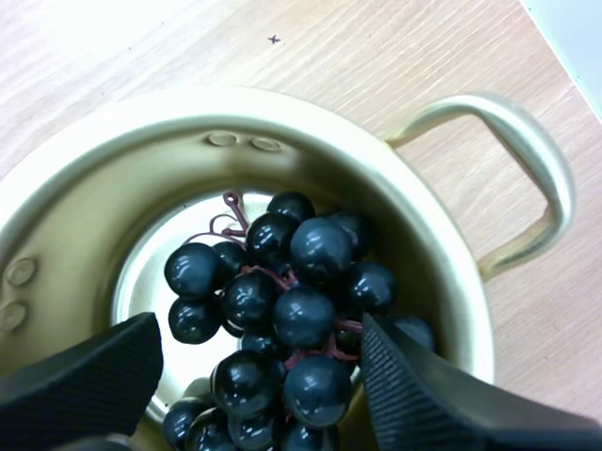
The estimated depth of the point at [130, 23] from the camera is 18.1 cm.
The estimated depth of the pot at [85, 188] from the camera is 12.1 cm.
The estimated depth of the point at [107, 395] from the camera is 8.7 cm.
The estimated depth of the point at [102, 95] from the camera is 17.9 cm.
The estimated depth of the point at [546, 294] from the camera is 18.1 cm.
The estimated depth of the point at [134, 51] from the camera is 18.0 cm.
